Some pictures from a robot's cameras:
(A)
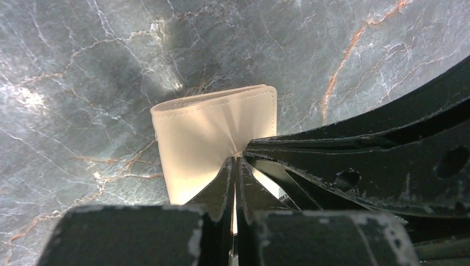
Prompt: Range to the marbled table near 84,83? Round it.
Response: 11 cm

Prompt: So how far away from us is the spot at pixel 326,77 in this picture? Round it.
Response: 18 cm

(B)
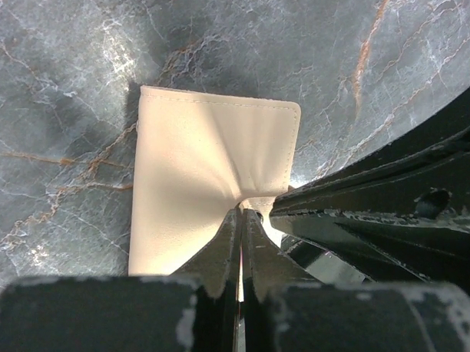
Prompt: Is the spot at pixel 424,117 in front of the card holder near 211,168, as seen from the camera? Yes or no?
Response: no

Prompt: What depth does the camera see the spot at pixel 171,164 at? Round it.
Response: 14 cm

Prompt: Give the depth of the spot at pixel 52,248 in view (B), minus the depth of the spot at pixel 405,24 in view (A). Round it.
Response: -6 cm

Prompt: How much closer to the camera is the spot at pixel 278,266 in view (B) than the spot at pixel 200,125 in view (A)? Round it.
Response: 6 cm

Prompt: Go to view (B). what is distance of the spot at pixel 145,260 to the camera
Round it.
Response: 15 cm

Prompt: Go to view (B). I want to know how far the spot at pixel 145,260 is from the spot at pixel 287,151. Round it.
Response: 8 cm

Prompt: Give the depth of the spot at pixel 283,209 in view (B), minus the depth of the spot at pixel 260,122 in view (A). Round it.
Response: -2 cm

